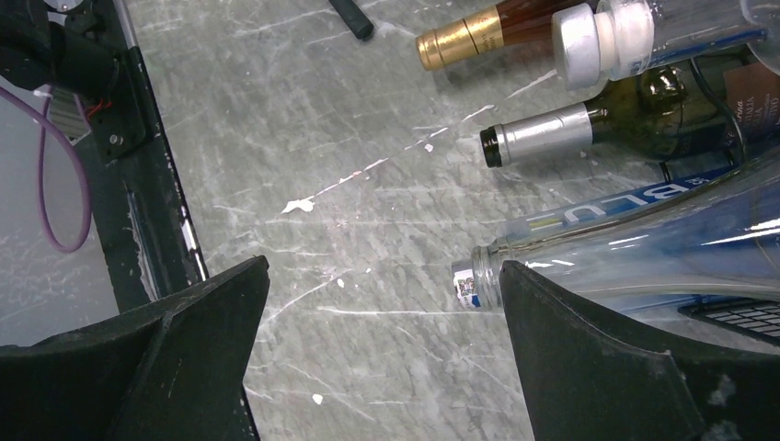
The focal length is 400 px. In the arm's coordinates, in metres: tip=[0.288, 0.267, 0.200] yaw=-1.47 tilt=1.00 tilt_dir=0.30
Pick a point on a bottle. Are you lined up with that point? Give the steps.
Bottle: at (512, 22)
Where the gripper would land if lowered straight down: (460, 262)
Error right in the picture ≈ 0.048 m
Error up in the picture ≈ 0.169 m
Picture right, in the arm's axes = (cos(yaw), sin(yaw)) = (cos(-1.47), sin(-1.47)) = (0.101, -0.995)
Picture up, in the arm's axes = (-sin(yaw), cos(yaw)) = (0.995, 0.101)
Move = error right × picture right + error up × picture up = 0.048 × (0.101, -0.995) + 0.169 × (0.995, 0.101) = (0.173, -0.031) m
Target = tip + move = (0.288, 0.267) + (0.173, -0.031) = (0.461, 0.236) m
Length of the move = √(0.173² + (-0.031)²) = 0.176 m
Lined up (within 0.02 m)? 0.176 ≥ 0.02, so no
